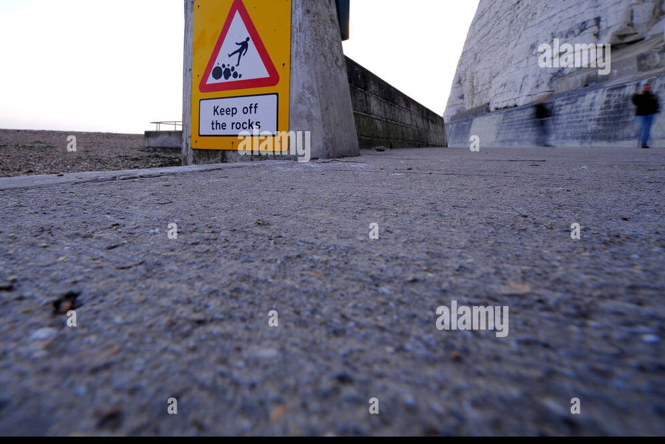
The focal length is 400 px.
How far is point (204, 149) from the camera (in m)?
2.11
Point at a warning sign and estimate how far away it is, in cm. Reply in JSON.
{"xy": [242, 64], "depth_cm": 197.3}
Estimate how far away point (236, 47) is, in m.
1.99
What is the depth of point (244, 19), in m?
1.98
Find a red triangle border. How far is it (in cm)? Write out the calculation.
Position in the image: (258, 48)
Opposite edges: (236, 90), (242, 1)
Apparent size = √((242 − 236)² + (90 − 1)²) = 89 px
True size ≈ 43.3 cm
Depth = focal length × true size ÷ apparent size = 400 × 43.3 ÷ 89 = 194.6 cm
